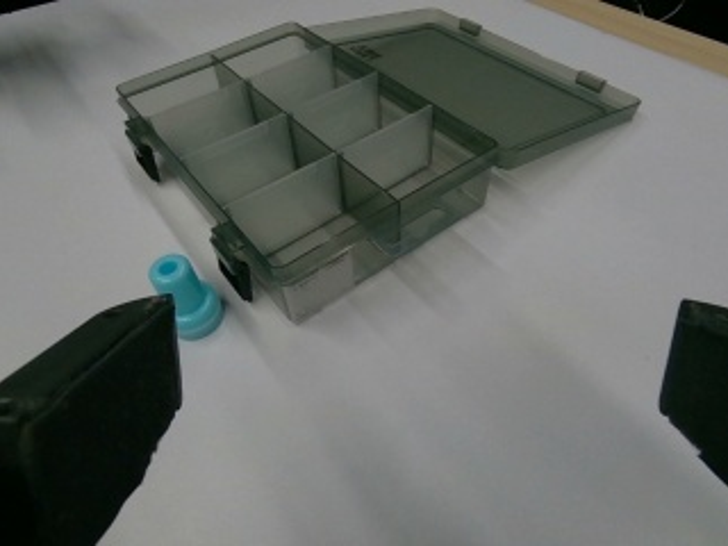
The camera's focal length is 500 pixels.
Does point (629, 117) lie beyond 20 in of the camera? No
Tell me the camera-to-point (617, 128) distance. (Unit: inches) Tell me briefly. About 12 in.
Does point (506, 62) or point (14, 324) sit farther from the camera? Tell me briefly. Point (506, 62) is further.
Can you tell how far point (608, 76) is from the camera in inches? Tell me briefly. It's roughly 14 in from the lens.
